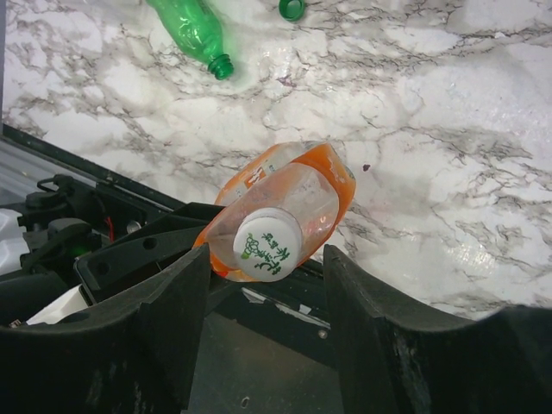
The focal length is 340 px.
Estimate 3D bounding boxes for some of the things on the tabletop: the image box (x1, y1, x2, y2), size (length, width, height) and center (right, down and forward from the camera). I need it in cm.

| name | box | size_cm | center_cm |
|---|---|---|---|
| green bottle cap | [208, 54, 234, 80] | [2.8, 2.1, 3.9] | [-6.3, -17.6, 43.2] |

